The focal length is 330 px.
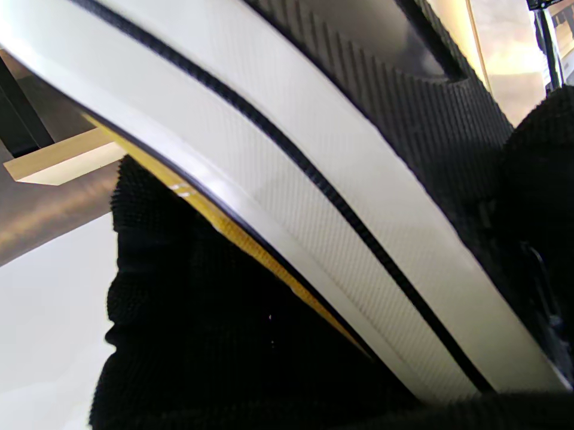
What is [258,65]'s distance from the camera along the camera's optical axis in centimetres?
5.7

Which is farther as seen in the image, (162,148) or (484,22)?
(484,22)

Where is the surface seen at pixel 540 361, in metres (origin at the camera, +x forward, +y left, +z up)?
(0.068, -0.053, -0.031)

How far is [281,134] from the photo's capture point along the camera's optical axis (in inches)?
2.38

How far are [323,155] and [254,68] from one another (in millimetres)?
20

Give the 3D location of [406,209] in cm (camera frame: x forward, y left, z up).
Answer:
(6.3, -2.3, 0.1)

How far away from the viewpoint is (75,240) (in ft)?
1.38

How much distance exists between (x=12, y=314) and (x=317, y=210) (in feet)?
1.55

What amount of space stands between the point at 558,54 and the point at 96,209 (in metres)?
1.31

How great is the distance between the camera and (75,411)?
1.344 feet

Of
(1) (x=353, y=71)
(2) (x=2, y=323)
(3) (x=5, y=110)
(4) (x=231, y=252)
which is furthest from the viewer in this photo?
(2) (x=2, y=323)

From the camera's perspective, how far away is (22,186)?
1.281 feet

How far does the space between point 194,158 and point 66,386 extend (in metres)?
0.48

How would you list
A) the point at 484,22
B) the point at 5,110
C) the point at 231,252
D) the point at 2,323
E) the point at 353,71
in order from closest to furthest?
the point at 353,71
the point at 231,252
the point at 5,110
the point at 2,323
the point at 484,22

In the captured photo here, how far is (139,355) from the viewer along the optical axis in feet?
0.27

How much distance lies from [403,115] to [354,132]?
0.035ft

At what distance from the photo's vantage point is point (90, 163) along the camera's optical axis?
0.883ft

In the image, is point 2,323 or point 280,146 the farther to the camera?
point 2,323

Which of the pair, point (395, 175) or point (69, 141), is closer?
point (395, 175)

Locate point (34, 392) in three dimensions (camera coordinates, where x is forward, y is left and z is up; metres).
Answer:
(0.387, 0.301, -0.211)

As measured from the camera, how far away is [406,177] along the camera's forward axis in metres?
0.06

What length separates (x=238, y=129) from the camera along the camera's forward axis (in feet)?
0.20
